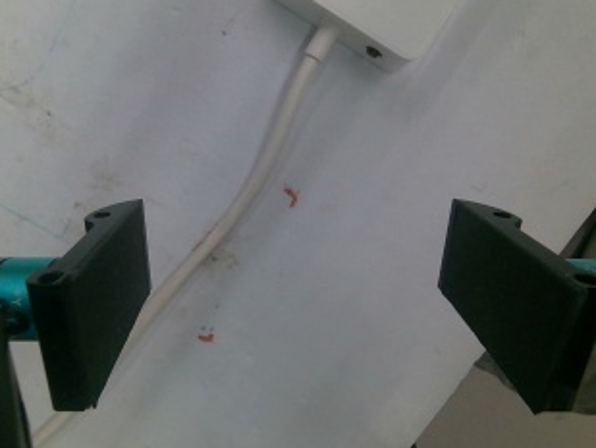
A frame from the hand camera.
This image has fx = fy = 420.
The distance from the camera to pixel [282, 91] is 223 millimeters.
The distance from the camera to pixel [253, 68] is 220 millimeters.
The distance from the camera to pixel [471, 109] is 231 millimeters.
The distance from the camera to pixel [332, 248] is 239 millimeters.
The distance from the camera to pixel [471, 408] is 292 millimeters.
The distance from the camera to pixel [593, 190] is 244 millimeters.
